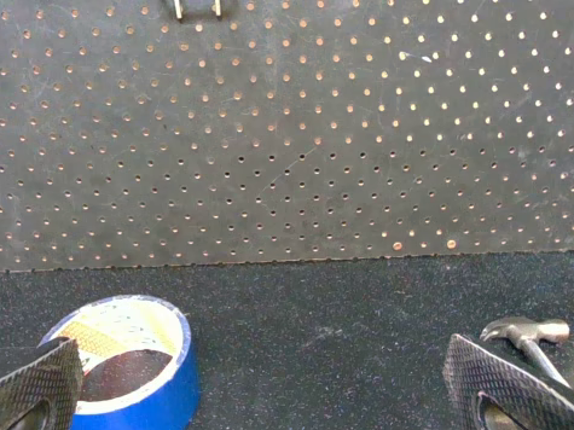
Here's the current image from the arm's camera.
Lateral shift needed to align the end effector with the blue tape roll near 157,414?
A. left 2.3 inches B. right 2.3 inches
A
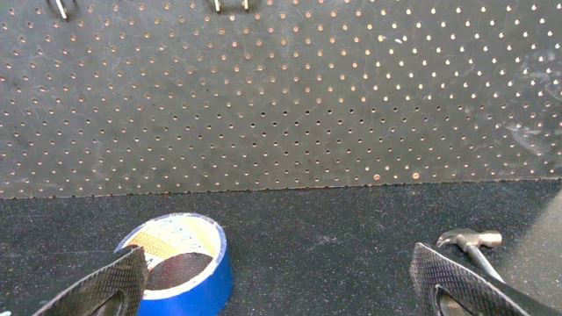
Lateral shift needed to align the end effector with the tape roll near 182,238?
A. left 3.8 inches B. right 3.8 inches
A
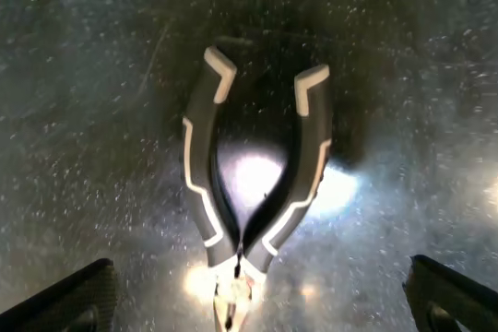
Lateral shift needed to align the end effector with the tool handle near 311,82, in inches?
Right 0.7 inches.
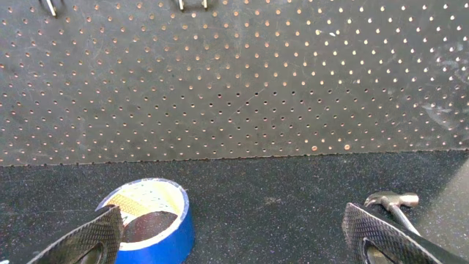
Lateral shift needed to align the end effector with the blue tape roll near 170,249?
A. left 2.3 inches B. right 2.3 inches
A
